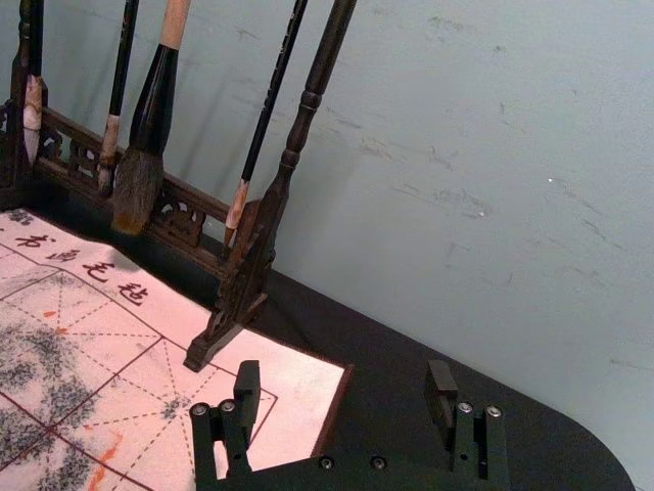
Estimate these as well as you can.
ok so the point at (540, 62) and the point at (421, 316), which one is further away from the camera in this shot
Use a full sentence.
Of the pair the point at (540, 62) and the point at (421, 316), the one farther out is the point at (421, 316).

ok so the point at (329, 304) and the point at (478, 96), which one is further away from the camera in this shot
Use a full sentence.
Of the pair the point at (329, 304) and the point at (478, 96), the one farther out is the point at (329, 304).

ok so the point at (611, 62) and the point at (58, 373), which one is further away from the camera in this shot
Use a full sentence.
Of the pair the point at (611, 62) and the point at (58, 373), the one farther out is the point at (611, 62).

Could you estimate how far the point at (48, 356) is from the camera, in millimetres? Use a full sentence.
In this image, the depth of the point at (48, 356) is roughly 256 millimetres.

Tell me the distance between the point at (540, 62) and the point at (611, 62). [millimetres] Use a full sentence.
The point at (611, 62) lies at a distance from the point at (540, 62) of about 51 millimetres.

